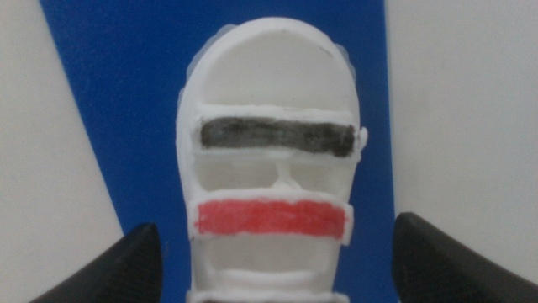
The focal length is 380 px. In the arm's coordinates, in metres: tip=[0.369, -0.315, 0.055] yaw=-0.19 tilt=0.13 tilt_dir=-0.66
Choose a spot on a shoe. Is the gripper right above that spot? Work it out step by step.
Shoe: at (271, 176)
Going straight down, the gripper lands at: (281, 250)
Gap right in the picture: about -0.004 m
Gap up in the picture: about 0.031 m
Picture right, in the arm's axes = (cos(yaw), sin(yaw)) = (cos(-0.19), sin(-0.19)) = (0.982, -0.189)
Picture up, in the arm's axes = (-sin(yaw), cos(yaw)) = (0.189, 0.982)
Move = gap right * picture right + gap up * picture up = -0.004 * (0.982, -0.189) + 0.031 * (0.189, 0.982) = (0.002, 0.031) m
New position = tip + move = (0.369, -0.315) + (0.002, 0.031) = (0.371, -0.284) m
Length of the move = sqrt(0.002^2 + 0.031^2) = 0.031 m
Lined up (within 0.02 m)? 0.031 >= 0.02, so no
